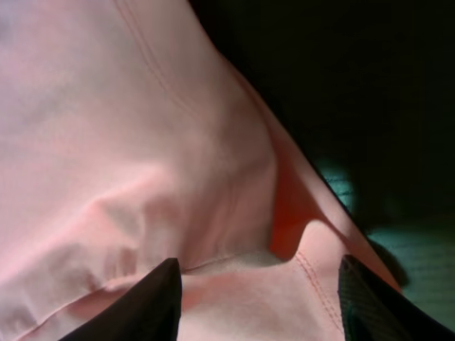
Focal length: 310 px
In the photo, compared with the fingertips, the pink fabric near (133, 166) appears higher.
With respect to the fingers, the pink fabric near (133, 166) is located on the left.
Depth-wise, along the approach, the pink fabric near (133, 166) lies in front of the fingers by 2 cm.
